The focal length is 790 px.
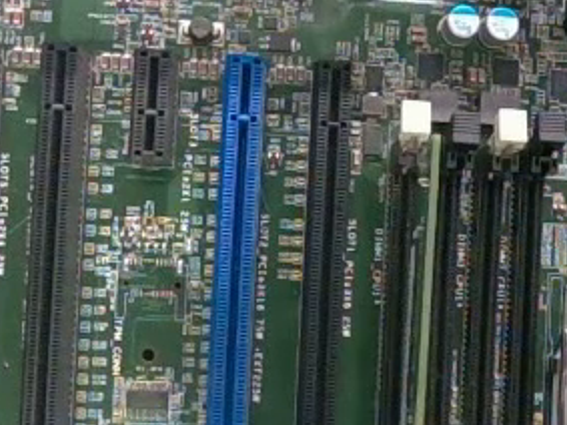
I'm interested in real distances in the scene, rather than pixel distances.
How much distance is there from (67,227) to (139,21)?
0.169 feet

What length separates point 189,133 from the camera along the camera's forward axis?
0.191m

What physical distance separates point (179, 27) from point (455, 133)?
0.071 metres

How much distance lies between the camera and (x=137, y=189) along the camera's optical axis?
19.0 cm

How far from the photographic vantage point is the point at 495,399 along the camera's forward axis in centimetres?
18.5

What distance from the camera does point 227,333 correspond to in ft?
0.594

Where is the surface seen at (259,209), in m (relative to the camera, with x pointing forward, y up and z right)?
(0.189, 0.001, -0.005)

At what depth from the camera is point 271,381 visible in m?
0.186

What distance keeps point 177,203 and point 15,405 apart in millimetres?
60

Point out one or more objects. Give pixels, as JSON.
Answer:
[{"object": "thin green ram stick", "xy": [425, 353]}]

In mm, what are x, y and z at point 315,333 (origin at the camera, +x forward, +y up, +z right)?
(185, -29, 8)

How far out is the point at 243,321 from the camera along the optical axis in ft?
0.598

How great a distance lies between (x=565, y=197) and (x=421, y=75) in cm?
4.6

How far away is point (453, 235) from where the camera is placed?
18.7 cm

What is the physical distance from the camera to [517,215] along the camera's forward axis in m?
0.187
